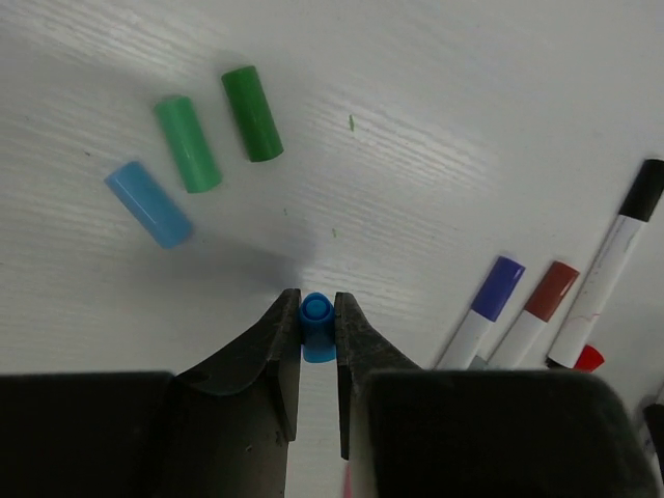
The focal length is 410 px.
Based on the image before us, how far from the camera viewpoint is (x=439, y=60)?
0.154 metres

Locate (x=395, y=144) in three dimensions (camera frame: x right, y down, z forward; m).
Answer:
(0.024, -0.044, 0.160)

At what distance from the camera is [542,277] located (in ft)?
0.677

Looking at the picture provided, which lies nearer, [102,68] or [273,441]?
[273,441]

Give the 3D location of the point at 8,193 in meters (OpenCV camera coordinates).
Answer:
(-0.105, -0.020, 0.129)

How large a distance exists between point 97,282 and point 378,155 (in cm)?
11.5

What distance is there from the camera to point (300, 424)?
0.195 m

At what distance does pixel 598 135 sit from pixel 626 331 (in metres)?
0.126

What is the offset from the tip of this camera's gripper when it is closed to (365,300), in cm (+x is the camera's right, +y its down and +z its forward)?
(1.9, 0.4, 3.1)

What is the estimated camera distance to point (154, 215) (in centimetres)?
13.5

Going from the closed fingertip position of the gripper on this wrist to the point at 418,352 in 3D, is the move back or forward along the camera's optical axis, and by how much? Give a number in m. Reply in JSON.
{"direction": "forward", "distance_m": 0.050}

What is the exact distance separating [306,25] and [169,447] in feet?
0.453

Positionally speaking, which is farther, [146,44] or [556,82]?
[556,82]

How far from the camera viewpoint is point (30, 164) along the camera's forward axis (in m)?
0.128

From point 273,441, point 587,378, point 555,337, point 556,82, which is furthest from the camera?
point 555,337

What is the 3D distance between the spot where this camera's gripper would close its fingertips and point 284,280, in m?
0.023

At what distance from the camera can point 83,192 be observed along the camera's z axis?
0.135 m

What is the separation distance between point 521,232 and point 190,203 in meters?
0.149

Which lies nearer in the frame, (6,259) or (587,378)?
(587,378)

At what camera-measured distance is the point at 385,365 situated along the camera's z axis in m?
0.080

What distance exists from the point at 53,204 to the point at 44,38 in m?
0.050

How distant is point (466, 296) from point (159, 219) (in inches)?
5.51

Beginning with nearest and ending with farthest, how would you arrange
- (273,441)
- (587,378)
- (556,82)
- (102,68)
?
1. (587,378)
2. (273,441)
3. (102,68)
4. (556,82)

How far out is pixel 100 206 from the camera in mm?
138

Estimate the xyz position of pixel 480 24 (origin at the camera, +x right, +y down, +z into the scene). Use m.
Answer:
(0.056, -0.088, 0.154)

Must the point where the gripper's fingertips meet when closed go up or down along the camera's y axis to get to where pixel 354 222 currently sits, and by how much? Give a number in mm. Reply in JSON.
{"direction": "up", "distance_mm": 29}

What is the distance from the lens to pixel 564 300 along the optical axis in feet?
0.713
